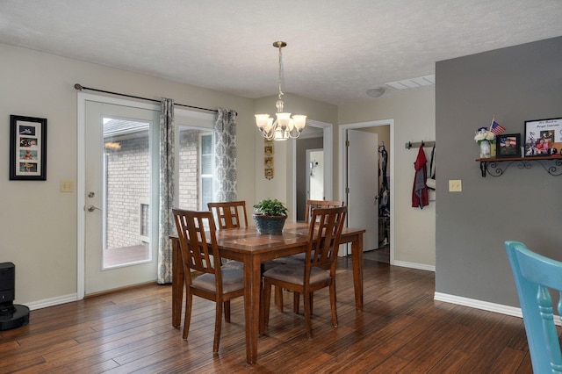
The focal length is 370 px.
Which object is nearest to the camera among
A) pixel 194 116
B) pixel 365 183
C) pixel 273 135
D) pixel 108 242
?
pixel 273 135

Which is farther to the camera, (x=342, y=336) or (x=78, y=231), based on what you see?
(x=78, y=231)

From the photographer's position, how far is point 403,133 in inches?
207

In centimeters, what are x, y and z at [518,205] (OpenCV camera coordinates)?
(214, 17, 331)

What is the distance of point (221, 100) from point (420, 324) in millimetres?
3618

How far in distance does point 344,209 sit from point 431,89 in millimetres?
2885

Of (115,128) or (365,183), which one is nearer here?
(115,128)

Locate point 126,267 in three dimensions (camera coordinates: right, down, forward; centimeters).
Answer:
(-173, 90, 413)

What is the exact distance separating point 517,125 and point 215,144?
3.41 metres

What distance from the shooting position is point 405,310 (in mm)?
3443

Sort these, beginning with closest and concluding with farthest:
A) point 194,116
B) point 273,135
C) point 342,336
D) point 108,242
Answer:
point 342,336
point 273,135
point 108,242
point 194,116

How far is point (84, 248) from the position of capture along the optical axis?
3.78 metres

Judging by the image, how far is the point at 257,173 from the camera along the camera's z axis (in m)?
5.41

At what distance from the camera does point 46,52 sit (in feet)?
11.4

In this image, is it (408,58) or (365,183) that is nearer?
(408,58)

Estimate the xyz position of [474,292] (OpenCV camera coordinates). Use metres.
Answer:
(1.87, 1.02, 3.55)

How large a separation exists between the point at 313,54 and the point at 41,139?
2.71 m

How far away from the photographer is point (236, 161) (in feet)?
16.8

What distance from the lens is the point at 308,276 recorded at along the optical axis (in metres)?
2.76

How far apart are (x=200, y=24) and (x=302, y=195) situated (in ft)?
19.8

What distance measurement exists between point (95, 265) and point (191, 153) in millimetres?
1773

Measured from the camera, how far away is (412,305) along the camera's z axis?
3.57m

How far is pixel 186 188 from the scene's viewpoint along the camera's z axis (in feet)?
15.7
